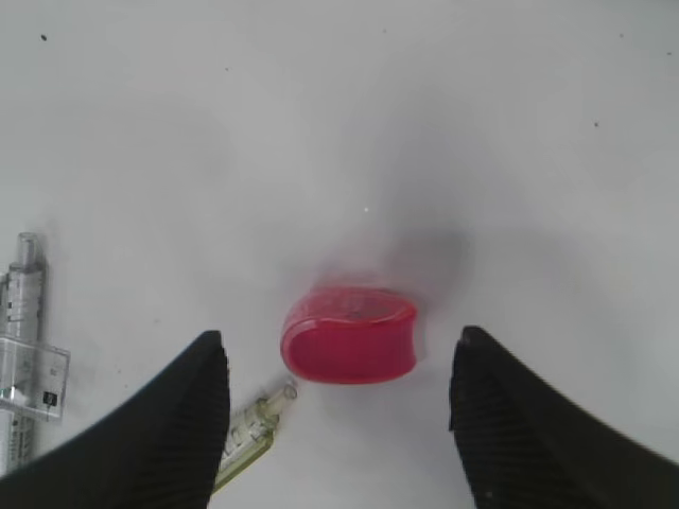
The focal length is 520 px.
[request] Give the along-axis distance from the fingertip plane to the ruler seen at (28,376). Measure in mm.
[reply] 53mm
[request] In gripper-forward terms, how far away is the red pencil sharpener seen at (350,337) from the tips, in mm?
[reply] 20mm
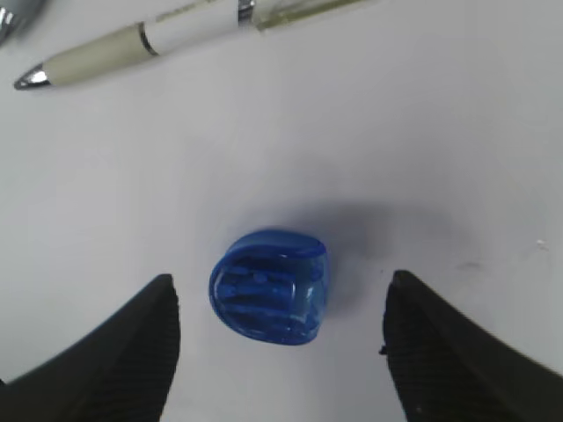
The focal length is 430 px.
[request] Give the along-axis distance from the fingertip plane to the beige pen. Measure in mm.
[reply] 56mm
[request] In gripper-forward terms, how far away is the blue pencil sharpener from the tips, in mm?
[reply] 21mm
